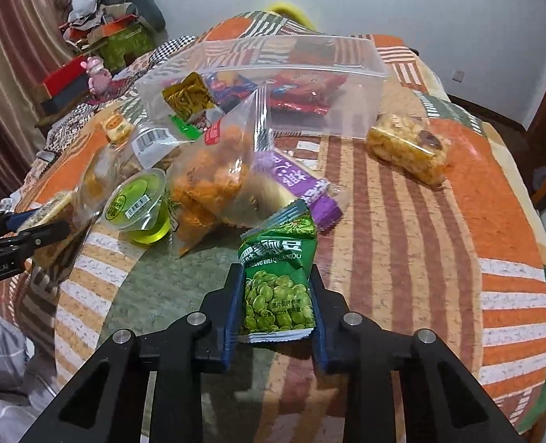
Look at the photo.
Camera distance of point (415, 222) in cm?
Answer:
15
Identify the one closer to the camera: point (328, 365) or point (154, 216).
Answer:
point (328, 365)
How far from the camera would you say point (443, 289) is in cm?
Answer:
12
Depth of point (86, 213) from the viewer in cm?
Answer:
18
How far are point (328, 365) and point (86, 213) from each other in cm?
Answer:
22
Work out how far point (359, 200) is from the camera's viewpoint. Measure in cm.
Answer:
17
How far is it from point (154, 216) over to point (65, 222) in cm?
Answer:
11
